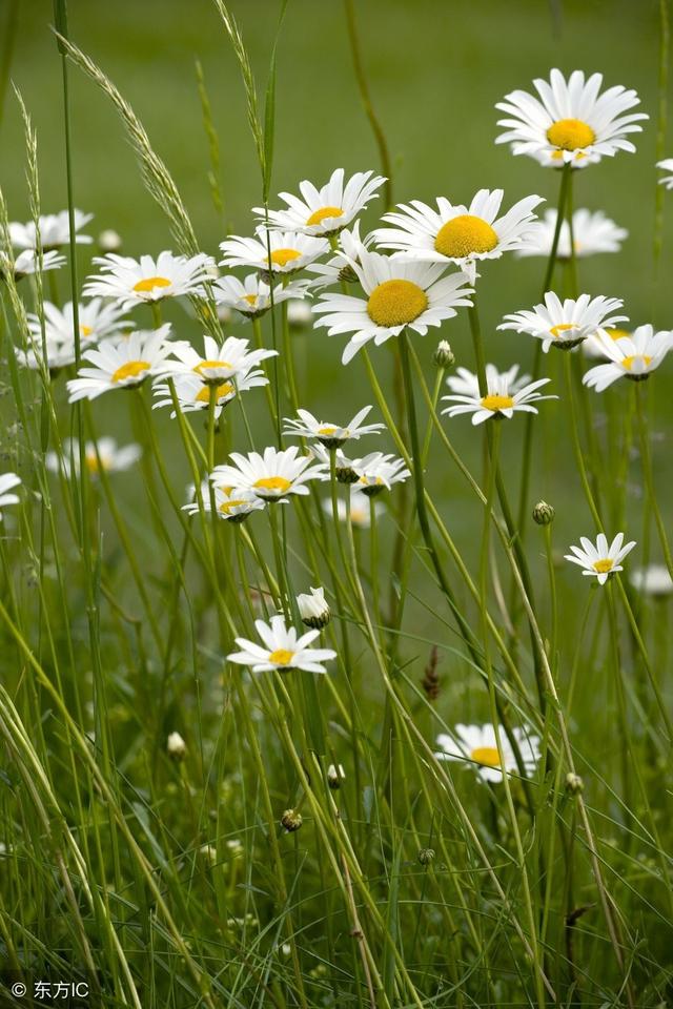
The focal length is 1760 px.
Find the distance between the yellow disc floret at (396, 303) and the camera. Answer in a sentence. Seen from the camera, the yellow disc floret at (396, 303) lies at a depth of 19.3 inches.
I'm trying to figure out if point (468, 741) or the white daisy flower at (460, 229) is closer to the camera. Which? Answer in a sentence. Depth-wise, of point (468, 741) and the white daisy flower at (460, 229), the nearer is the white daisy flower at (460, 229).
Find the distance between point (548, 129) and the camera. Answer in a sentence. The distance between the lens and point (548, 129) is 21.7 inches.
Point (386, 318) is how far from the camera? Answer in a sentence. From where the picture was taken, point (386, 318) is about 19.2 inches away.
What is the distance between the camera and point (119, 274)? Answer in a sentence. The picture puts point (119, 274) at a depth of 20.0 inches.
